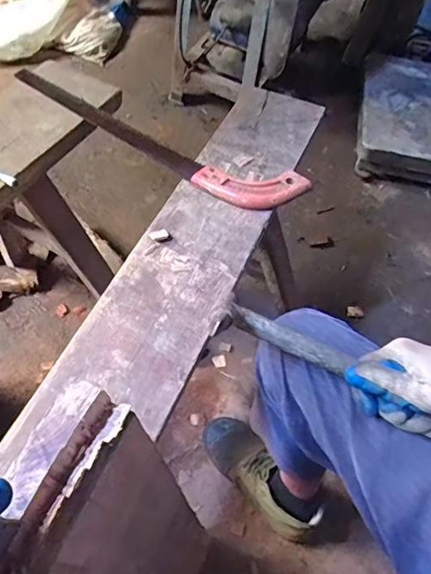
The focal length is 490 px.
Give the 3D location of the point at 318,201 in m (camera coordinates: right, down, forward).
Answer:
(0.277, -0.229, 1.337)

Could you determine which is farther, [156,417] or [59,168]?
[59,168]

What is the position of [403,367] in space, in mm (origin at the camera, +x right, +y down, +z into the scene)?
(172, 74, 453)

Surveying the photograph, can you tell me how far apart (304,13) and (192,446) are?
140.4 centimetres

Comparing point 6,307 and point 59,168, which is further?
point 59,168

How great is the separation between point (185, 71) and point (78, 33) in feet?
1.274

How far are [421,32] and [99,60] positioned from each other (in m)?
0.994

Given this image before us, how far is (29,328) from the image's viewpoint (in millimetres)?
1076

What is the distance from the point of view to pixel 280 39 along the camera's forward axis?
122.8cm

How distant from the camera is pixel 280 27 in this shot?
1.198 metres

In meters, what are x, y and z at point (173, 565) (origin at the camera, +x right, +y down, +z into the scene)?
(-0.048, 0.317, 0.556)

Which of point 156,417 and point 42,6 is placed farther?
point 42,6

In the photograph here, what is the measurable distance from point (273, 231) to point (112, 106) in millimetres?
319

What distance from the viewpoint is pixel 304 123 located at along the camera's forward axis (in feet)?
2.508

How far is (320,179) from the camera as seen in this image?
4.497 feet

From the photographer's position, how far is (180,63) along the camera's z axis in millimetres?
1405

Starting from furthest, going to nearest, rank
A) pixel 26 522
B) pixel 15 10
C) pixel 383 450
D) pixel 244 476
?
1. pixel 15 10
2. pixel 244 476
3. pixel 383 450
4. pixel 26 522

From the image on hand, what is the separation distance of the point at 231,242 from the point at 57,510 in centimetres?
41.7

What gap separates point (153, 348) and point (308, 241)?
787 millimetres

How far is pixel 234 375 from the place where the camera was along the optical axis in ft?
3.383

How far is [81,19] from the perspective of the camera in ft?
5.090

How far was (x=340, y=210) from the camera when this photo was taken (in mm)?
1325

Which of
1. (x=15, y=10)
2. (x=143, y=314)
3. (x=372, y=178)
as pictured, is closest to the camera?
(x=143, y=314)
